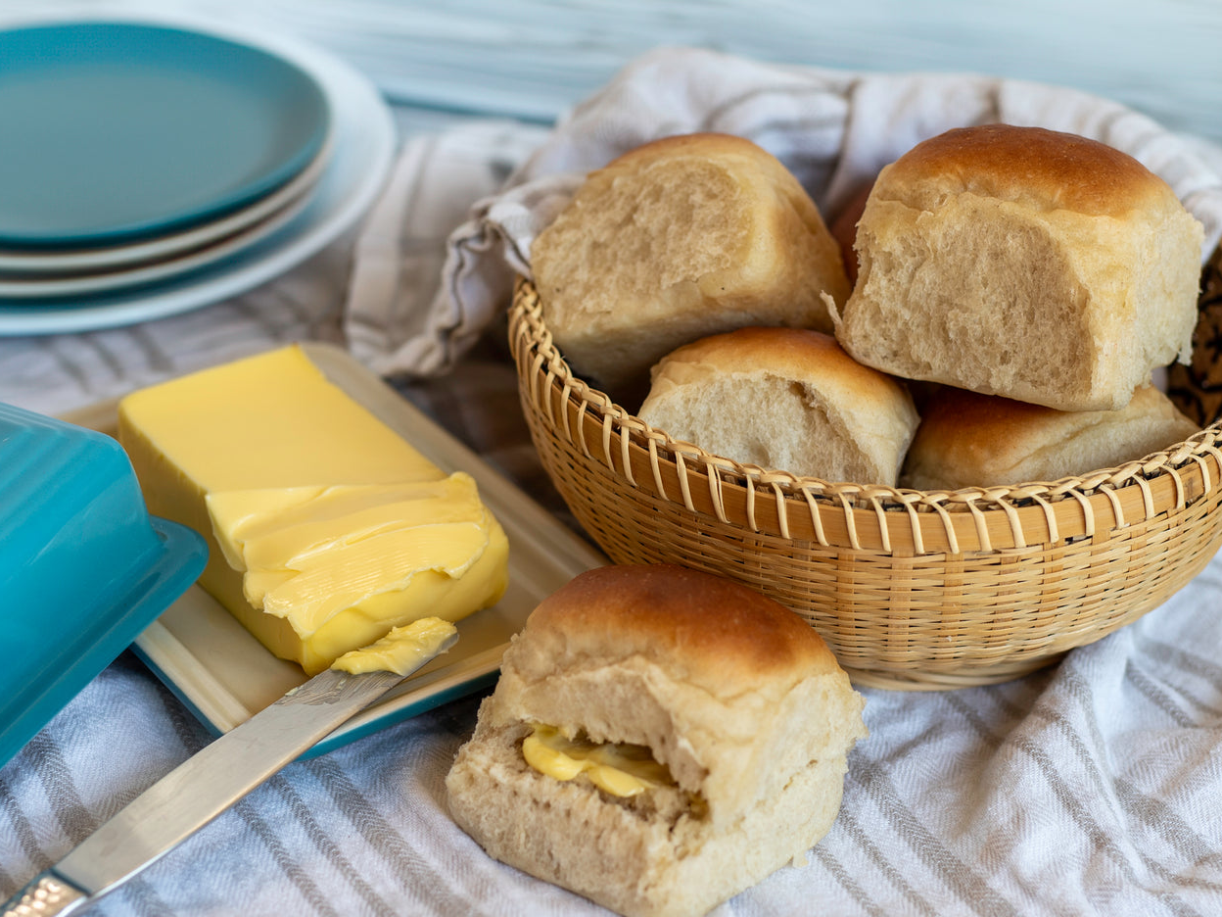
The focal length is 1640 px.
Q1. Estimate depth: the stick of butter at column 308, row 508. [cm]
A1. 42

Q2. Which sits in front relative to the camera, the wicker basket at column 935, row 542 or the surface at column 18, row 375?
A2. wicker basket at column 935, row 542

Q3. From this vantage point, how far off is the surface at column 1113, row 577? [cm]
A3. 41

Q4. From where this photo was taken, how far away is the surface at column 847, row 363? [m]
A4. 0.42

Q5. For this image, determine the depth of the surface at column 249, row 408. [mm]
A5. 459

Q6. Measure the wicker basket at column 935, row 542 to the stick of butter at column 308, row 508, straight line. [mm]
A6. 160

